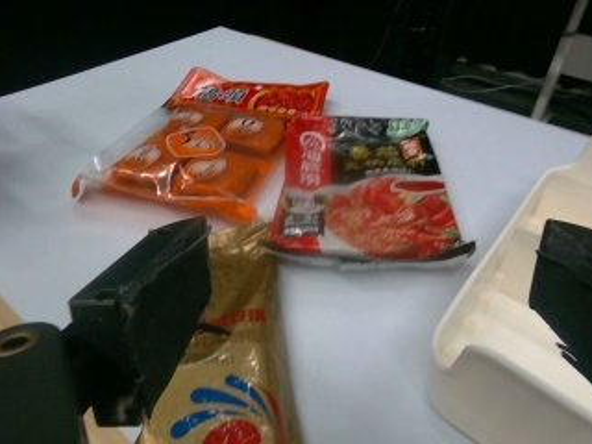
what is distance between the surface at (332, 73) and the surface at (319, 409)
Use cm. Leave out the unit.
47.5
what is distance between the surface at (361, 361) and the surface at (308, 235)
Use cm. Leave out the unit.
8.9
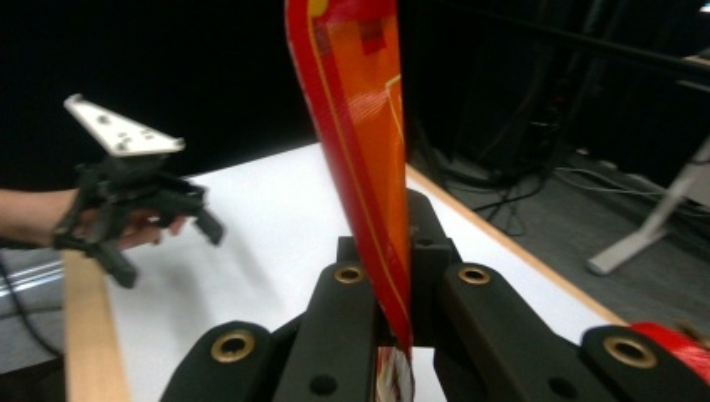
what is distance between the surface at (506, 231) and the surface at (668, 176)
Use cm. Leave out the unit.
99.4
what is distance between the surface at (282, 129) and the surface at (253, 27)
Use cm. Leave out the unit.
37.3
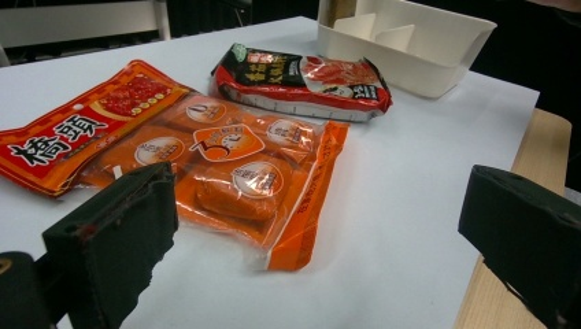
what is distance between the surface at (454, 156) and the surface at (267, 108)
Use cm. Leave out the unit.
20.3
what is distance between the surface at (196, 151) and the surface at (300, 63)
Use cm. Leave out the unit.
22.4
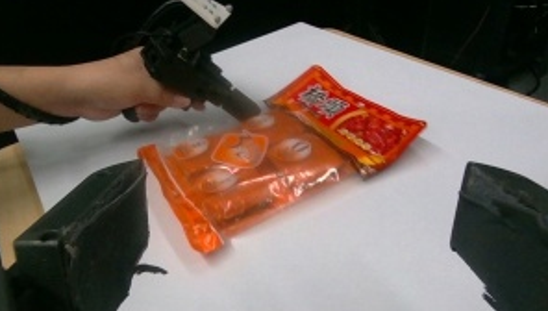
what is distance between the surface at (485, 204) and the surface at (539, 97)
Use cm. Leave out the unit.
185.9
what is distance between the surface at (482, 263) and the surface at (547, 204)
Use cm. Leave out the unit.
2.0
